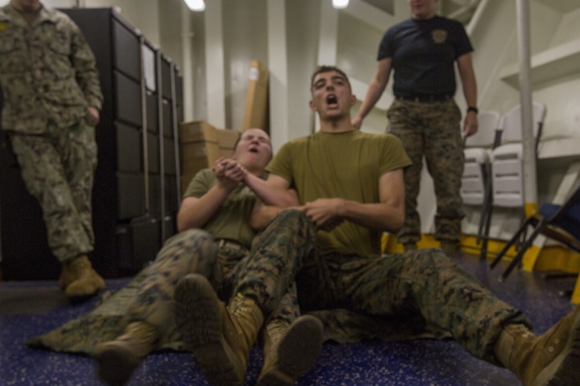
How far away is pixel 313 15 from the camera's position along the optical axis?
5396 millimetres

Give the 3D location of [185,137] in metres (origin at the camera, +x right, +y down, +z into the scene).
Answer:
(-1.02, -0.54, 4.44)

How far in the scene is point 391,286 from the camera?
1281 mm

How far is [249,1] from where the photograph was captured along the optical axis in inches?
215

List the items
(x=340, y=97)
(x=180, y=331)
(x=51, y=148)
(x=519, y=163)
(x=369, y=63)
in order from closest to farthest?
(x=180, y=331), (x=340, y=97), (x=51, y=148), (x=519, y=163), (x=369, y=63)

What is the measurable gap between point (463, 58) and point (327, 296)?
5.20 ft

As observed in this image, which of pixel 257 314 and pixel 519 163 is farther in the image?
pixel 519 163

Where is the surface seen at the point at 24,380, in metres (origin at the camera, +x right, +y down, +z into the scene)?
(-0.70, 0.50, 1.18)

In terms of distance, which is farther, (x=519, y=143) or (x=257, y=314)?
(x=519, y=143)

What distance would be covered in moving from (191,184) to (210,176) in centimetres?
8

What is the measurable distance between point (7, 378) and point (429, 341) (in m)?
1.24

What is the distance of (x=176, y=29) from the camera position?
216 inches

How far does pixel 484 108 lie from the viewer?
12.6 feet

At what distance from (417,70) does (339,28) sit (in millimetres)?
3058

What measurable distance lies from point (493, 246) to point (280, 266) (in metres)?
2.80

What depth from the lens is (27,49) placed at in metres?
2.30

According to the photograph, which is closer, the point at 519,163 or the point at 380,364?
the point at 380,364

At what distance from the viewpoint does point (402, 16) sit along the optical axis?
4842mm

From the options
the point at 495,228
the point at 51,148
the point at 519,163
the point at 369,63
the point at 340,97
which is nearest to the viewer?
the point at 340,97

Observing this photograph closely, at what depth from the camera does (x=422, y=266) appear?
3.85 feet

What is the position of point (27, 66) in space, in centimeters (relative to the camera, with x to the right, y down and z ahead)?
(-132, -63, 230)

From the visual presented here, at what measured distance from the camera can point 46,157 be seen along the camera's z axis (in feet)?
7.58

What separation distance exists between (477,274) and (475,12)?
2.66 m
